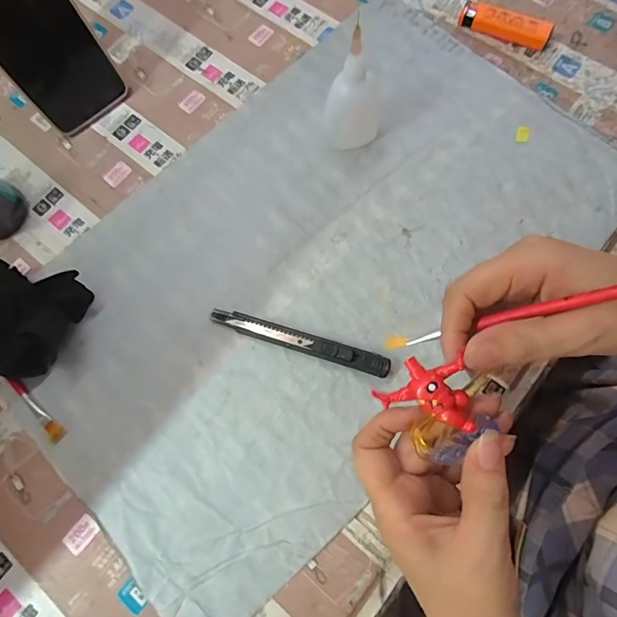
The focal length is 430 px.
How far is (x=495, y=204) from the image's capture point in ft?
1.143

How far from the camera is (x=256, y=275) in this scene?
1.115 ft

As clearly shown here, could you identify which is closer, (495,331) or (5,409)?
(495,331)

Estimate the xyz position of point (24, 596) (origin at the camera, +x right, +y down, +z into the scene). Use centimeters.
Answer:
(-18.9, 19.2, 28.6)

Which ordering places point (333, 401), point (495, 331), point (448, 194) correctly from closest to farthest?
point (495, 331) → point (333, 401) → point (448, 194)

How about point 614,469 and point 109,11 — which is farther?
point 109,11

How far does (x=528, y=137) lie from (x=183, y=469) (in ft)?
1.254

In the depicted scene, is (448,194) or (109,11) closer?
(448,194)

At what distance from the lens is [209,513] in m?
0.292

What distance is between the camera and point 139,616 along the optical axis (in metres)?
0.278

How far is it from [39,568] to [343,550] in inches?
8.14

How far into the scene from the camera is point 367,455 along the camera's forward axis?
0.708 feet

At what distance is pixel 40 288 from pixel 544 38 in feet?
1.520

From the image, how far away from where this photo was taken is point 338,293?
0.333 meters

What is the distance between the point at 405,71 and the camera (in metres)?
0.392

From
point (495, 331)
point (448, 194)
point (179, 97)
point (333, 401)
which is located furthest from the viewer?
point (179, 97)

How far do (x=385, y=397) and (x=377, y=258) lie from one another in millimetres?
155

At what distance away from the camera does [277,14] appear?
416 mm

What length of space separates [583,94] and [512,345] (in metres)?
0.305

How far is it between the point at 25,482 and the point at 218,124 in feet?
1.062

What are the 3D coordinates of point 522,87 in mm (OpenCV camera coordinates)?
(187, -192, 374)

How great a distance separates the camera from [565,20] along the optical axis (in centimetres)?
39.1

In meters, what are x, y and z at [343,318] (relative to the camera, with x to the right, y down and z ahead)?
(0.027, 0.007, 0.328)
